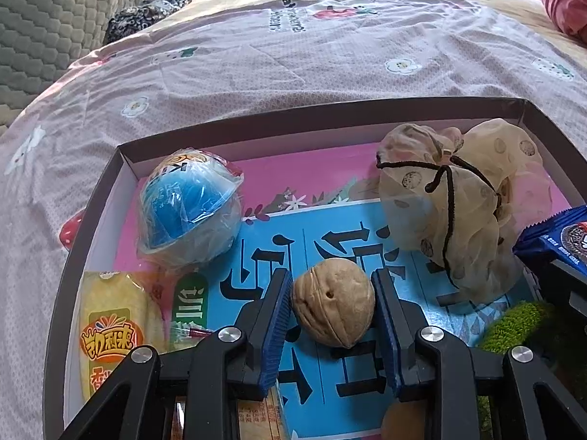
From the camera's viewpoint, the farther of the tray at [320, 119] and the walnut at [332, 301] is the tray.
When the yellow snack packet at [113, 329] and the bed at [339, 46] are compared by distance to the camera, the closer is the yellow snack packet.
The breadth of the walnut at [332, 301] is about 3.1 centimetres.
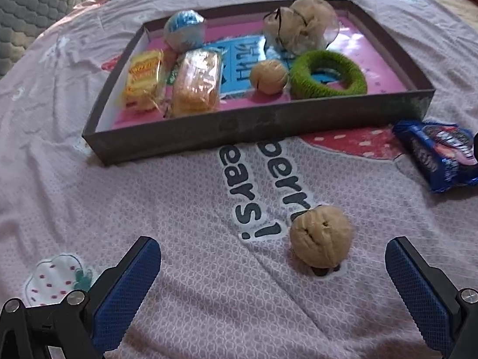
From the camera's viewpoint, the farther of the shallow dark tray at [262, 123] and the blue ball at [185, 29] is the blue ball.
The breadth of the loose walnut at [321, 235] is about 3.4 centimetres.
